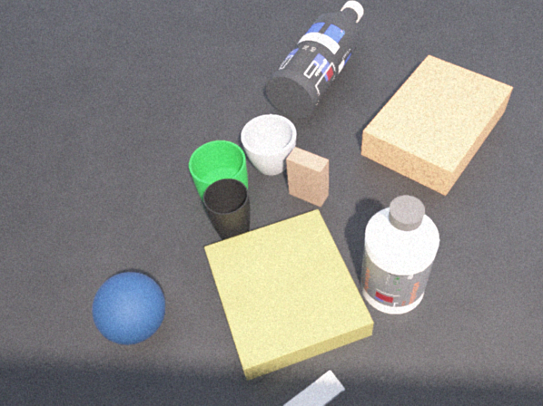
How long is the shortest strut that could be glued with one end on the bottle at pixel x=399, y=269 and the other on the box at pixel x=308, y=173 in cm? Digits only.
9
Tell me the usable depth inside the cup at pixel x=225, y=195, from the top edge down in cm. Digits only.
6
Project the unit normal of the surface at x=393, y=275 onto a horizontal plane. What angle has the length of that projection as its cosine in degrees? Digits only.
0
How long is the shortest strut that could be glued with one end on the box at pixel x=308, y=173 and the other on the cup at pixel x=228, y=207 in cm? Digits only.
6
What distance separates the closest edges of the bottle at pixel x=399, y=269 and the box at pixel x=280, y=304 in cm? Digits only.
1
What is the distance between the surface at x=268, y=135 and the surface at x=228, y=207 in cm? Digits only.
12
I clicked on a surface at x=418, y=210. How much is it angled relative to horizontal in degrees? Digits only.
0
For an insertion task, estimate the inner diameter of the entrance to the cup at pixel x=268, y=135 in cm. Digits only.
6
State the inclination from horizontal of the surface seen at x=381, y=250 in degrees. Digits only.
54
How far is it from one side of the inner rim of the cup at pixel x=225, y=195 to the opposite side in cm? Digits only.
5
